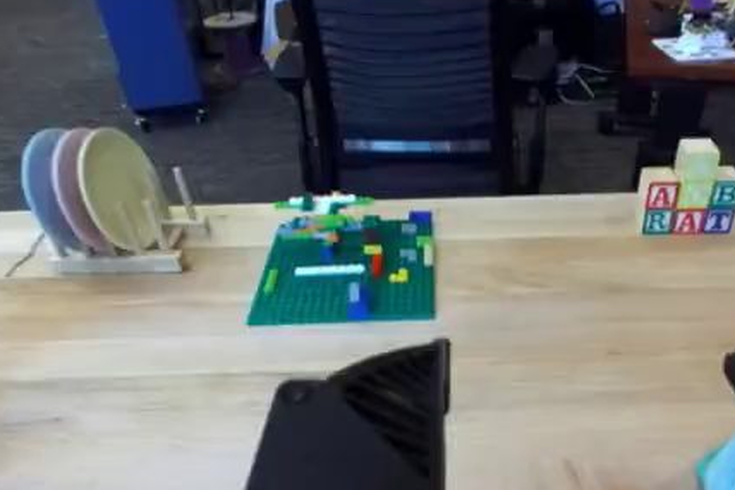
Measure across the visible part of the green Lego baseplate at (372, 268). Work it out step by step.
Real size: about 16.1 cm
Opposite edges: (263, 272), (433, 266)
Size in the image = sqrt((433 - 263)^2 + (272 - 266)^2) = 170 px
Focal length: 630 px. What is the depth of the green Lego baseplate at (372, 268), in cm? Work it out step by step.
Distance from the camera = focal length * real size / size in the image = 630 * 16.1 / 170 = 59.7 cm
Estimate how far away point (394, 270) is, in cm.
58.7
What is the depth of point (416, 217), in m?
0.658
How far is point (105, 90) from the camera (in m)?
3.088
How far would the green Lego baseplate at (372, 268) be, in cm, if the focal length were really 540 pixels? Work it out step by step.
Distance from the camera = focal length * real size / size in the image = 540 * 16.1 / 170 = 51.1 cm
